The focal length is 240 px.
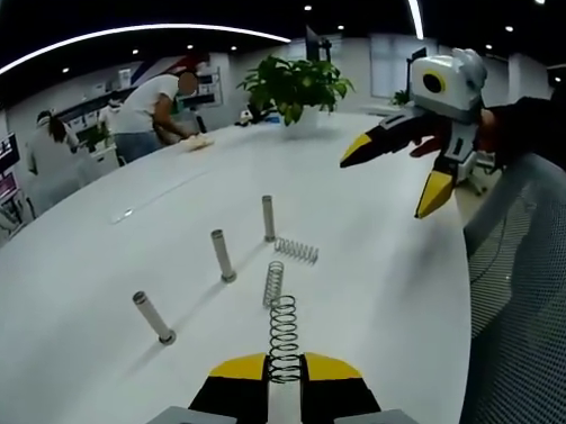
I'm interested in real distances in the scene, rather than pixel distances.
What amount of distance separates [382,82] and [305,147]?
5.17 meters

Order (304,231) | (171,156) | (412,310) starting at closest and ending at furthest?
(412,310), (304,231), (171,156)

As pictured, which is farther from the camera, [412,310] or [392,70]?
[392,70]

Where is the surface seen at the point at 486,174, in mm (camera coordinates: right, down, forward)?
(3202, -738, 2733)

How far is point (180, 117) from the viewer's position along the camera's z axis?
2.37 meters

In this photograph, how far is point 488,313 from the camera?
161 millimetres

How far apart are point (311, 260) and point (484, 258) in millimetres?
232

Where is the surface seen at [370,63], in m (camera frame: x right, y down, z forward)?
(1.955, -3.525, 4.480)

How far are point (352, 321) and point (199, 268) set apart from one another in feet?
0.58

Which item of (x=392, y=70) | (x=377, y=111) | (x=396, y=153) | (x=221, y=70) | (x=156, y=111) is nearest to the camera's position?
(x=396, y=153)

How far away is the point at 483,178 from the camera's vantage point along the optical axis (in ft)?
8.53

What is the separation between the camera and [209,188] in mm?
482

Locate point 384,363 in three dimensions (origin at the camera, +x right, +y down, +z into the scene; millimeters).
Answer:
(78, 113, 142)

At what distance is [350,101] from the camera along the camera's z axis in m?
5.04

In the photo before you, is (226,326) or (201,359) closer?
(201,359)

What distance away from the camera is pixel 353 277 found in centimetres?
23.1

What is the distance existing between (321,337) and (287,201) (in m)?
0.25

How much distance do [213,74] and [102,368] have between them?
6975 millimetres

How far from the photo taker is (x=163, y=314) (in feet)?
0.66

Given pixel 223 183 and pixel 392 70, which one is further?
pixel 392 70

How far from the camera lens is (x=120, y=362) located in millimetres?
146

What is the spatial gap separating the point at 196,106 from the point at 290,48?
2852 millimetres

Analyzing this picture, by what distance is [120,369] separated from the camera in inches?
5.52
